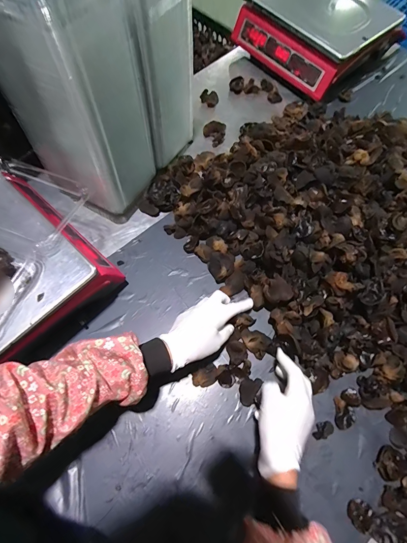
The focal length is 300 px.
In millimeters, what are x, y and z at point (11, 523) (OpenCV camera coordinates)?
(-257, 337, 385)

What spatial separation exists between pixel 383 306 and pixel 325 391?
15.6 cm

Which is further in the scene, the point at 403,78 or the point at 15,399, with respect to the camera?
the point at 403,78

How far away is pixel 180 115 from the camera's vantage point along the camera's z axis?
1.899 ft

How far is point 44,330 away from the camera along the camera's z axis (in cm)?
41.9

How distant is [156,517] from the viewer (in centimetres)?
39.3

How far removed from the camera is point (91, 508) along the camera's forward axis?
0.39 meters

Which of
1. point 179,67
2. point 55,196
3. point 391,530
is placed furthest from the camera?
point 55,196

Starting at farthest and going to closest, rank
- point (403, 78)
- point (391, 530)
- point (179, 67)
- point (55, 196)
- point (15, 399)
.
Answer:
point (403, 78), point (55, 196), point (179, 67), point (391, 530), point (15, 399)

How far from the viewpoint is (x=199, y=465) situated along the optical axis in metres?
0.42

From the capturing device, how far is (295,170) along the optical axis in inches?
20.97

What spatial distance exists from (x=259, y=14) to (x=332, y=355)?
0.74m

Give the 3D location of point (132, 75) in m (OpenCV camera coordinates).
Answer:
(-0.101, -0.275, 0.440)

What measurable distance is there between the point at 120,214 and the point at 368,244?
443 millimetres

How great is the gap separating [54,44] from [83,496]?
553 mm

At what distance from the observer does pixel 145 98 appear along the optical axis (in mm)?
486

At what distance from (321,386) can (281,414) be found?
128 millimetres

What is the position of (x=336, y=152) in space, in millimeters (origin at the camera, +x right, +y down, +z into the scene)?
(235, -207, 540)

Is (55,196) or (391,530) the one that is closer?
(391,530)

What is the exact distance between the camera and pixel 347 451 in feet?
1.40

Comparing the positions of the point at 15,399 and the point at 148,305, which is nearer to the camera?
the point at 15,399

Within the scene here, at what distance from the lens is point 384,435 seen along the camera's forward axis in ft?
1.43

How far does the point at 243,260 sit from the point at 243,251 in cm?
1.9
